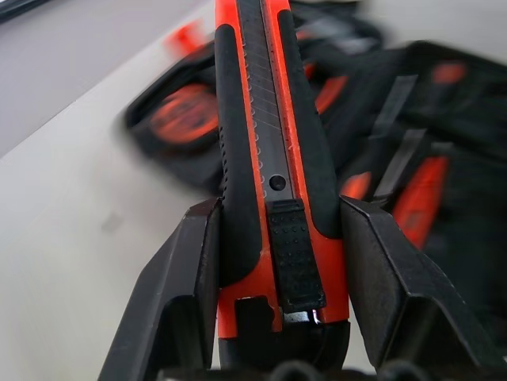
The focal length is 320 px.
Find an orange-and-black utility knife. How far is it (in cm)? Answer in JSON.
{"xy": [283, 299], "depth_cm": 8.2}
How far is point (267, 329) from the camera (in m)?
0.081
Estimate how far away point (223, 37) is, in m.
0.120
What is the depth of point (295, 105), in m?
0.109
